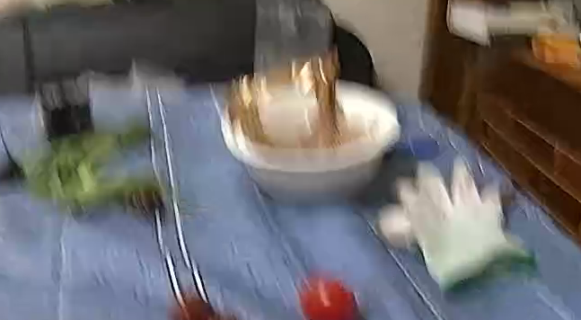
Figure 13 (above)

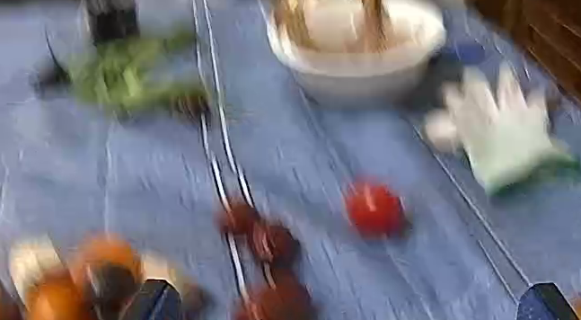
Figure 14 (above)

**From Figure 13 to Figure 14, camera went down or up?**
Down.

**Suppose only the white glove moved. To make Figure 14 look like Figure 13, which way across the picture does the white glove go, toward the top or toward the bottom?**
Toward the bottom.

